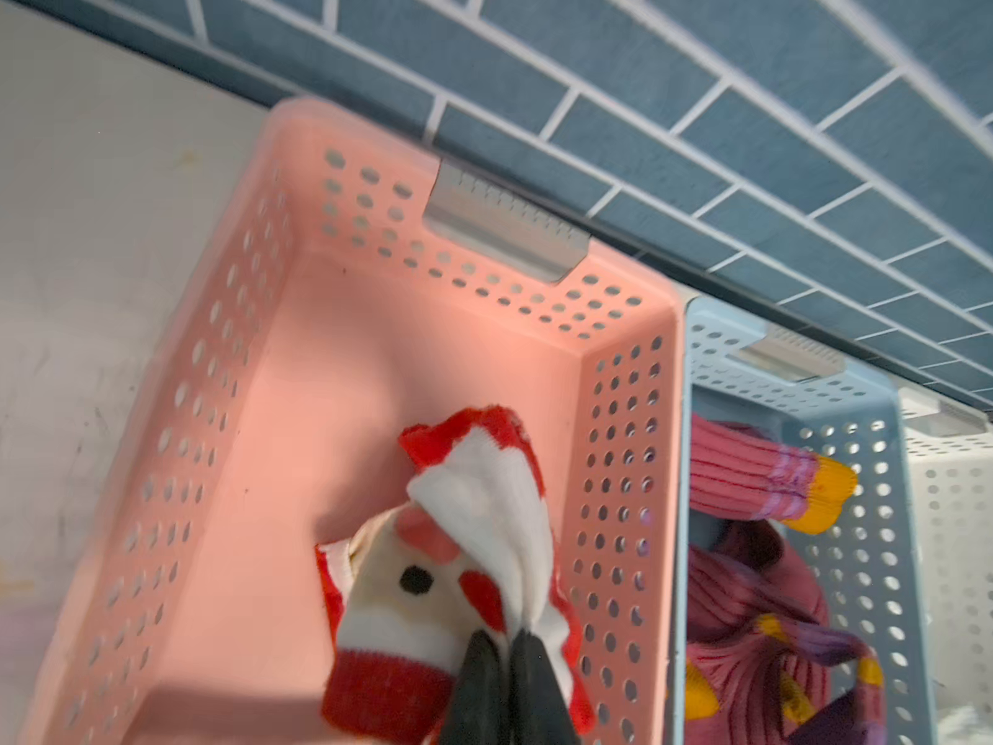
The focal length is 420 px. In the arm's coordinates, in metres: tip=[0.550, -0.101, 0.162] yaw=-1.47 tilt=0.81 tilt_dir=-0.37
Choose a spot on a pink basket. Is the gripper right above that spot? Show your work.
Pink basket: at (367, 212)
Spot straight below the gripper: (383, 559)
Offset right in the image ≈ -0.025 m
Offset up in the image ≈ 0.156 m
Image right, in the arm's axes = (cos(yaw), sin(yaw)) = (cos(-1.47), sin(-1.47)) = (0.101, -0.995)
Image up, in the arm's axes = (-sin(yaw), cos(yaw)) = (0.995, 0.101)
Move = offset right * image right + offset up * image up = -0.025 * (0.101, -0.995) + 0.156 * (0.995, 0.101) = (0.153, 0.041) m
New position = tip + move = (0.550, -0.101) + (0.153, 0.041) = (0.703, -0.060) m
Distance to move = sqrt(0.153^2 + 0.041^2) = 0.158 m
Lined up (within 0.02 m)? 0.158 >= 0.02, so no
